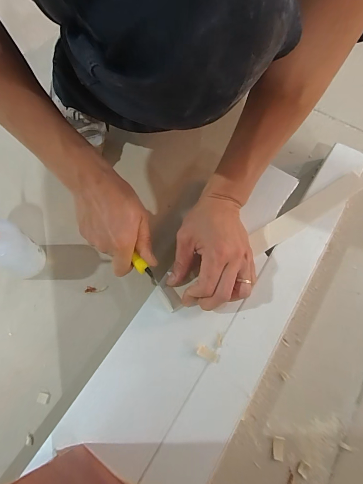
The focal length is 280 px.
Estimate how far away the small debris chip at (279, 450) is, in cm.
32.1
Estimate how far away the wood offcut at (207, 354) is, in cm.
32.4
